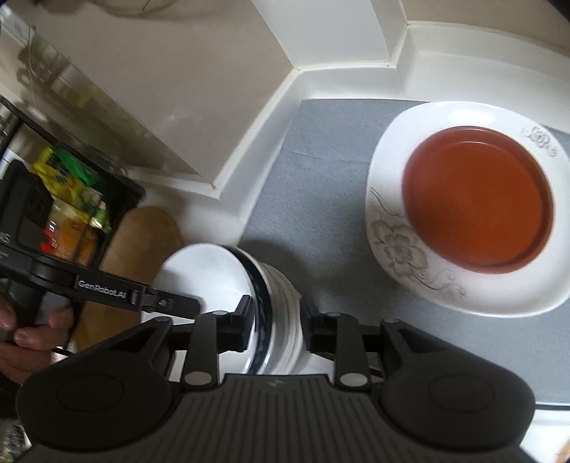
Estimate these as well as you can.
Estimate the camera's range to the point at (264, 143). I need it in mm. Just the number. 323
In three-dimensional space, how far apart are the white tabletop at (249, 170) and the floral white plate at (420, 256)? I need it in mm. Just the number. 218
Looking at this photo, what's the depth of the orange dish at (477, 199)? I need it in mm. Just the number. 190
Which one is closer to the lens, the point at (415, 67) or the point at (81, 86), in this image? point at (81, 86)
Please compare the grey mat at (321, 185) and the floral white plate at (420, 256) and say which is nearer to the camera. floral white plate
Report the depth value at the white tabletop at (249, 170). I need it in mm. Just the number. 317
From the camera, how far is the point at (328, 126)? I need it in mm. Just the number. 310
Tell me the distance between the grey mat at (321, 185) and the orange dish at (477, 199). I need it in mm. Just the number. 166
